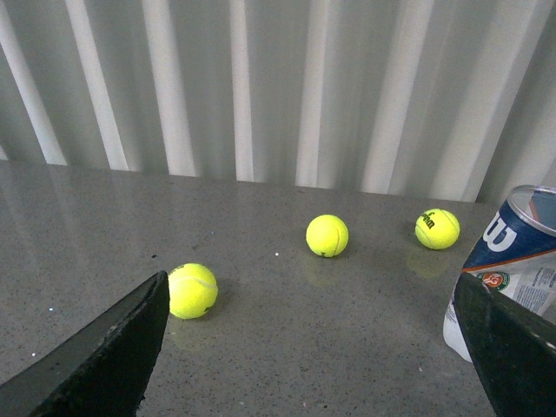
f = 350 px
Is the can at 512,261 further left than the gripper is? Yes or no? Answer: no
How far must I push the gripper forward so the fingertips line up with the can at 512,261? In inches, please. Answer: 7.0 inches
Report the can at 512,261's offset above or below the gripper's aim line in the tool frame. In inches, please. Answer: down: 5.1 inches
